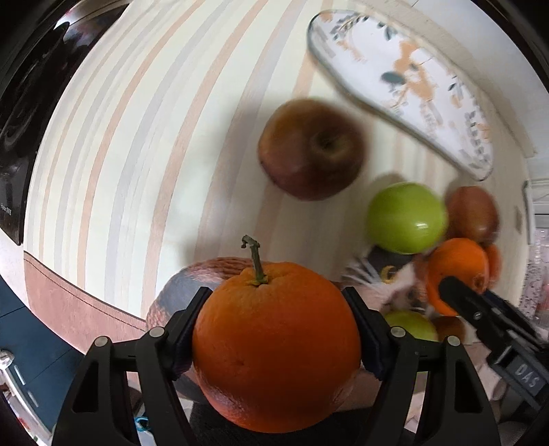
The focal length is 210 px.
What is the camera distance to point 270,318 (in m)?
0.070

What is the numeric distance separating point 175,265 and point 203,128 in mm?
102

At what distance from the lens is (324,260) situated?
14.9 centimetres

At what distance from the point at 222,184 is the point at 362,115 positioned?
0.130 metres

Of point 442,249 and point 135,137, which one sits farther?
point 135,137

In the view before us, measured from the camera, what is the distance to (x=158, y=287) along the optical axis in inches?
5.37

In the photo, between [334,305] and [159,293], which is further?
[159,293]

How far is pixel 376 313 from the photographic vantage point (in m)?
0.086

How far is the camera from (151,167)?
133 millimetres

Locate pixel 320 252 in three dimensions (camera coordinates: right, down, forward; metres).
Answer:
(0.033, 0.014, 0.149)

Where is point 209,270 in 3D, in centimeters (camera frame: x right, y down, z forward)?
(-4.4, 2.5, 13.4)

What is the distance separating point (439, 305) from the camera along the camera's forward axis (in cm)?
9.1

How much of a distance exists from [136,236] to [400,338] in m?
0.174

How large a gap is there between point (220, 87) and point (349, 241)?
0.524ft

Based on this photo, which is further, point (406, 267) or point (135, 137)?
point (406, 267)

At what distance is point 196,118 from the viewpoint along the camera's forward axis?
13.5 centimetres

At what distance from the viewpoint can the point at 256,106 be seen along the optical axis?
0.459 feet
